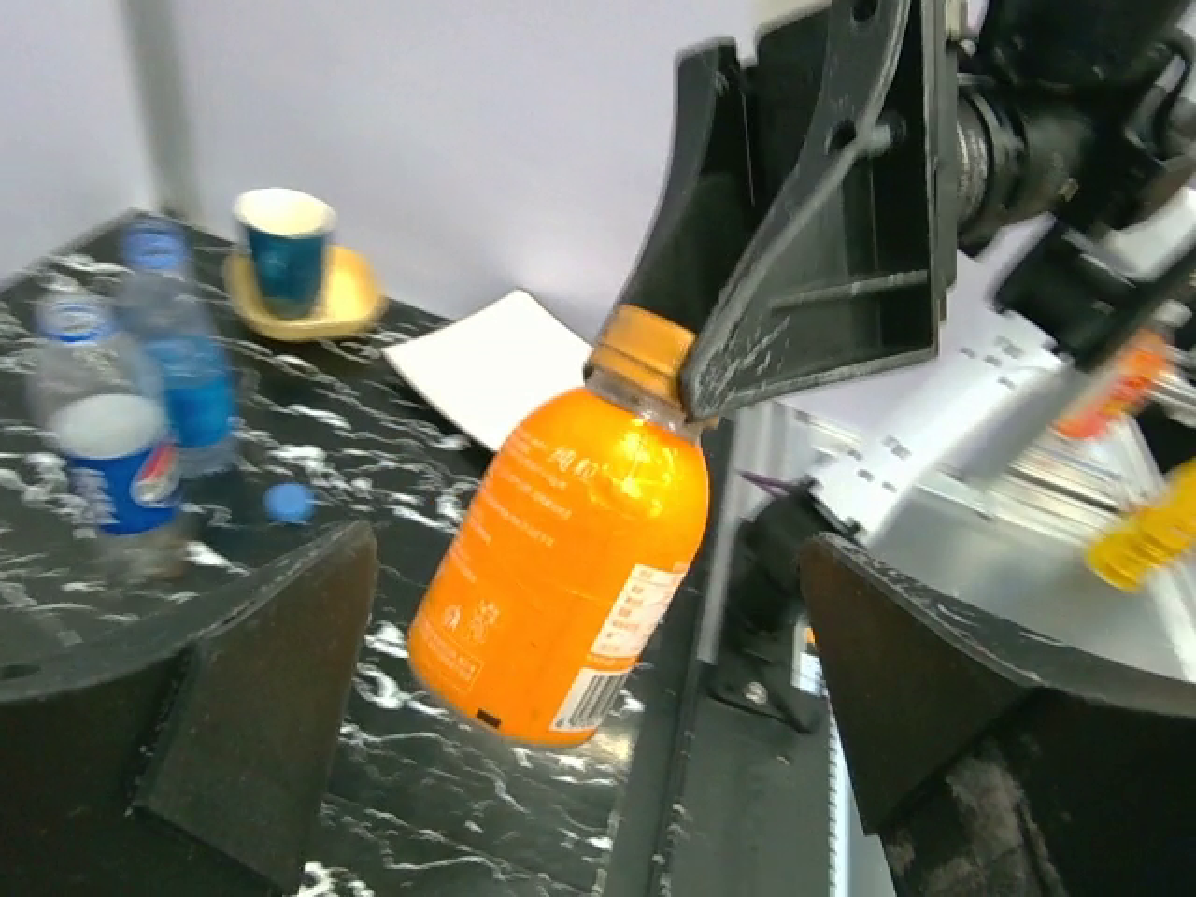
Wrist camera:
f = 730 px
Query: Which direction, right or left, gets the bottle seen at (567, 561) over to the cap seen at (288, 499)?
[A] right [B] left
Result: B
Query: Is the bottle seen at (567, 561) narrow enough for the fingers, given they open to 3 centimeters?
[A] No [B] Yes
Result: A
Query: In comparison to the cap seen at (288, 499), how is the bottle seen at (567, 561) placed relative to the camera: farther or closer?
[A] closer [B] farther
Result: A
